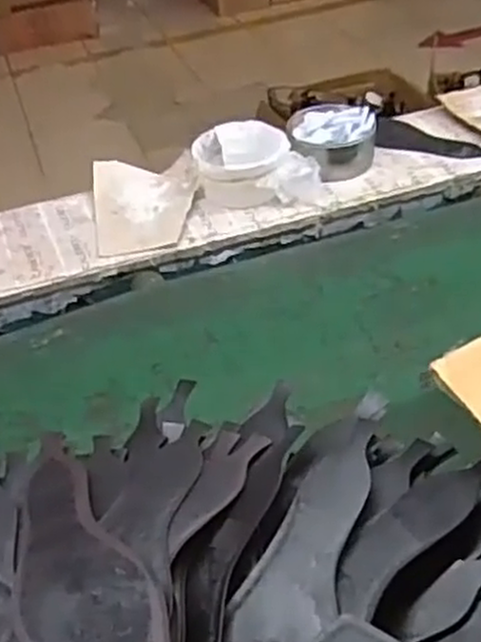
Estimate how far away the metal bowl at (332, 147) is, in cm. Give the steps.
Edge pixels: (287, 132), (377, 132)
True span ≈ 12.2 cm
Span in the image = 377 − 287 = 90 px
Focal length ≈ 740 px
Distance from the camera = focal length × true span / span in the image = 740 × 12.2 / 90 = 100.3 cm
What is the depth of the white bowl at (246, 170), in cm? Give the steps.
Edge pixels: (190, 152), (289, 152)
True span ≈ 13.1 cm
Span in the image = 289 − 190 = 99 px
Distance from the camera = focal length × true span / span in the image = 740 × 13.1 / 99 = 97.9 cm
